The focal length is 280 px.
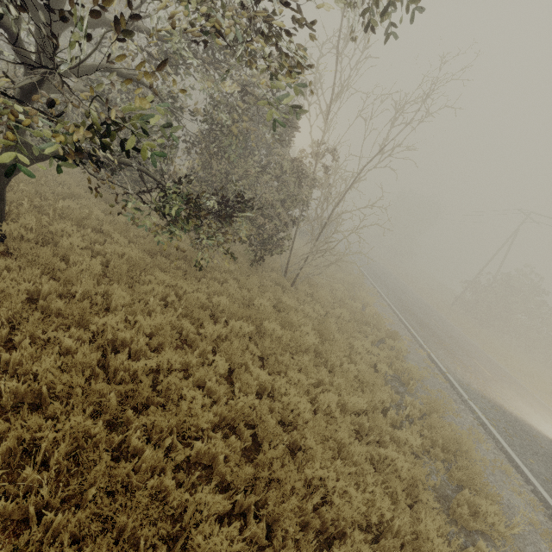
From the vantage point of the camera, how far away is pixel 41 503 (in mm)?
2826

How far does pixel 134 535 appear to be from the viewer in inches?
114

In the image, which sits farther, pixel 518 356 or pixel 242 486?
pixel 518 356

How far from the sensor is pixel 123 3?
12648 mm

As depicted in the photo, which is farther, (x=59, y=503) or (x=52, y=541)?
(x=59, y=503)

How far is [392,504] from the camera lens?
464 cm

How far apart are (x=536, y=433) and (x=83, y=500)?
530 inches

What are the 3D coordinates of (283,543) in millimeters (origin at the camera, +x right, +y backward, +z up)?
(92, -3471, -3368)

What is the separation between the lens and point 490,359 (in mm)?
17234

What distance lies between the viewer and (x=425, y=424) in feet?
22.6

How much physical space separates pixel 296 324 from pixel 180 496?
566cm

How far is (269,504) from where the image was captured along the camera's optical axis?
361cm

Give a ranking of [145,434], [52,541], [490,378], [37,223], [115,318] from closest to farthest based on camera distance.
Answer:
1. [52,541]
2. [145,434]
3. [115,318]
4. [37,223]
5. [490,378]

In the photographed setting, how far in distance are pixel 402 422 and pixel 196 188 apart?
33.3 ft

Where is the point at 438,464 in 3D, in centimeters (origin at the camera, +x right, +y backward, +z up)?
(356, -604, -412)

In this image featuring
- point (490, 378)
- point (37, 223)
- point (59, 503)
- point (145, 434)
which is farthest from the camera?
point (490, 378)

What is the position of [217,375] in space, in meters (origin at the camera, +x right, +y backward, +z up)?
(-1.14, -5.43, -1.96)

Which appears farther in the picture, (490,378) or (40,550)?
(490,378)

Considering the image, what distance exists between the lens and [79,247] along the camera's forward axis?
23.1ft

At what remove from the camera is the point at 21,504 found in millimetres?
2701

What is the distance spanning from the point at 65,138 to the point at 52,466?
3.59m

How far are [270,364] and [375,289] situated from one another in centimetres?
1588
